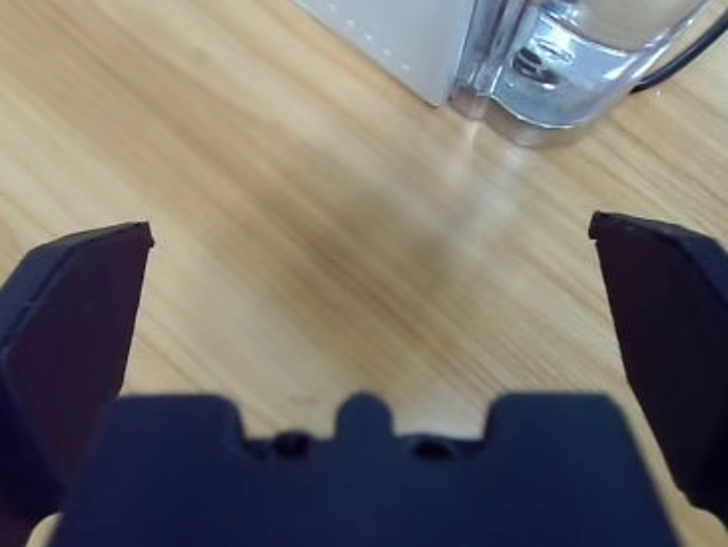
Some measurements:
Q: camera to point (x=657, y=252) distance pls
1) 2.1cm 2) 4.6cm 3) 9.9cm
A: 3) 9.9cm
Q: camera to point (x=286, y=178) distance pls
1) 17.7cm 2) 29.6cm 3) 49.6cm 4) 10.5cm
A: 2) 29.6cm
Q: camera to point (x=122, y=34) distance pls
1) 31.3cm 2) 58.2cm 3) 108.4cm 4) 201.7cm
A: 1) 31.3cm
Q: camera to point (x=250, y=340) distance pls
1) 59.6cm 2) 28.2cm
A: 2) 28.2cm
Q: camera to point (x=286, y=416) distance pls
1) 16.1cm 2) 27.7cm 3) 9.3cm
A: 2) 27.7cm
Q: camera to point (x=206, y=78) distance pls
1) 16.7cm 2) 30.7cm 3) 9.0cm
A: 2) 30.7cm
